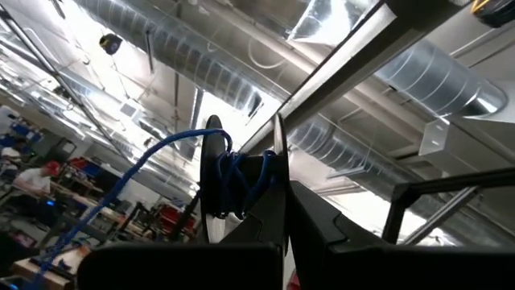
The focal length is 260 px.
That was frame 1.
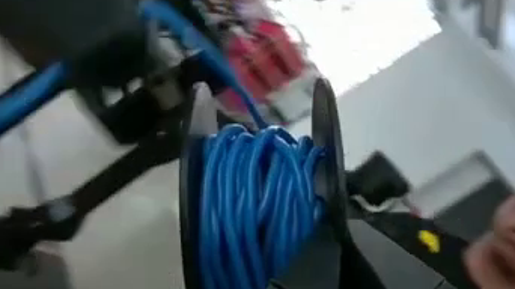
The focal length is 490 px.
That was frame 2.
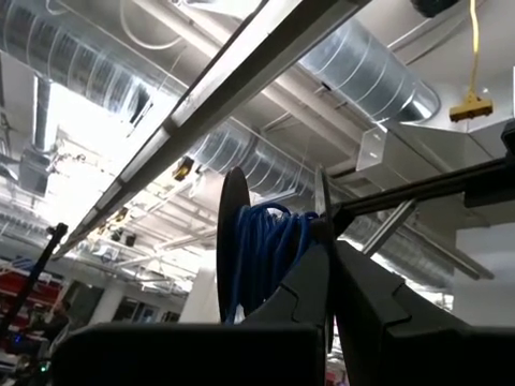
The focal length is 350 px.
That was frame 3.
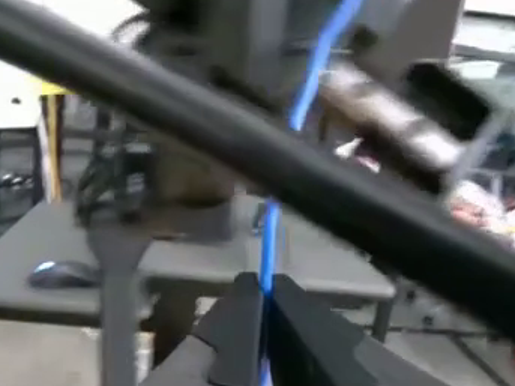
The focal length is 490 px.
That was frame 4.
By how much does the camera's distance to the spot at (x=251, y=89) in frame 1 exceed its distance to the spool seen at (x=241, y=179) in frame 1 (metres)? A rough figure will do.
About 2.6 m.

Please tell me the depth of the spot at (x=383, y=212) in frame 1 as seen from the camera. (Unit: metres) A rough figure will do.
About 3.6 m.

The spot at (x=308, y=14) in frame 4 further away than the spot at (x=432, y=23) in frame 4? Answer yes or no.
No.

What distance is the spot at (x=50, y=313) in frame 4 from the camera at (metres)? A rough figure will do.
About 0.8 m.

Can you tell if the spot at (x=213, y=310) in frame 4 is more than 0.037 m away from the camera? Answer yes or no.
Yes.

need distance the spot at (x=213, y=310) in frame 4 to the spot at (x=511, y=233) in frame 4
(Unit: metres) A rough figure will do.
About 2.3 m.

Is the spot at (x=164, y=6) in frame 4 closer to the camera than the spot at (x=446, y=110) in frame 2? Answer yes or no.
Yes.

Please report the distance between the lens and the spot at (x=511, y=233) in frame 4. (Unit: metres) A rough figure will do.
About 2.2 m.

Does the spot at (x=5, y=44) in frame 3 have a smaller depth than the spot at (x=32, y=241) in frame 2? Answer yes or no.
No.

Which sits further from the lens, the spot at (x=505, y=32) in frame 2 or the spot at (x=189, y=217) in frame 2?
The spot at (x=505, y=32) in frame 2.

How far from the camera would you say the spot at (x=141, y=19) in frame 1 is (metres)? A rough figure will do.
About 2.6 m.

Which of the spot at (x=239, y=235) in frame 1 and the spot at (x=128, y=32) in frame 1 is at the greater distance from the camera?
The spot at (x=128, y=32) in frame 1.

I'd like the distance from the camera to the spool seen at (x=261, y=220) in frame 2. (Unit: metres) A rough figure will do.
About 0.1 m.

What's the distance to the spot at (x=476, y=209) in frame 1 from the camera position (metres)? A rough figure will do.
About 2.5 m.

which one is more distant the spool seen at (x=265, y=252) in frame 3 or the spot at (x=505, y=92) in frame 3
The spot at (x=505, y=92) in frame 3.

